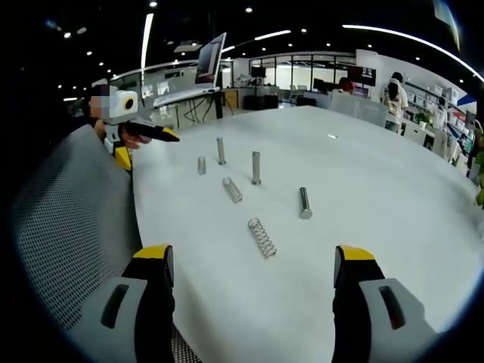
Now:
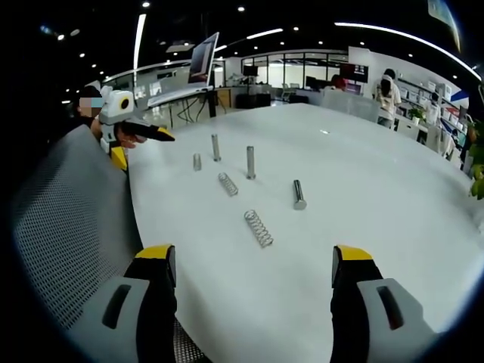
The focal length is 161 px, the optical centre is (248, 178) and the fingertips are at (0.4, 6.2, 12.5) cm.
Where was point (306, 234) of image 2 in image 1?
[311, 244]
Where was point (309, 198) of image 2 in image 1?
[315, 206]
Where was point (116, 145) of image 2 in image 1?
[120, 145]
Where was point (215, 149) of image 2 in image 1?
[221, 152]
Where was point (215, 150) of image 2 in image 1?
[221, 153]
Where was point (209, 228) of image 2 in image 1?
[211, 235]
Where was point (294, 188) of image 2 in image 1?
[301, 196]
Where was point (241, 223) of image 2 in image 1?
[245, 231]
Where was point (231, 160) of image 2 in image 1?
[236, 164]
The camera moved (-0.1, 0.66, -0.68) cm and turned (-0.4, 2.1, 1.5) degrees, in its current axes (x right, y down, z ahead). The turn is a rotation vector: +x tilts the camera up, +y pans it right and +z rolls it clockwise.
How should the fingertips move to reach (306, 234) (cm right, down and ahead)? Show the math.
Same point in image 1: (311, 244)
Lens distortion: too large to triangulate
Estimated depth ≈ 18.0 cm
Right of the camera ≈ 7.2 cm
Down from the camera ≈ 7.0 cm
Offset = (right, down, depth) - fingertips = (7.2, 7.0, 18.0) - (0.4, 6.2, 12.5) = (6.8, 0.8, 5.5) cm
Between the fingers? no
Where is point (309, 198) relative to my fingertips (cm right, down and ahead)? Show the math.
Same point in image 1: (315, 206)
Lens distortion: small
Corrected for the turn = (315, 206) rotated by (0.4, -2.1, -1.5) degrees = (309, 203)
Shift in y = 203 - 198 = 5 px, too small to triangulate
Estimated depth ≈ 23.5 cm
Right of the camera ≈ 9.5 cm
Down from the camera ≈ 3.2 cm
Offset = (right, down, depth) - fingertips = (9.5, 3.2, 23.5) - (0.4, 6.2, 12.5) = (9.1, -3.0, 11.0) cm
Between the fingers? no
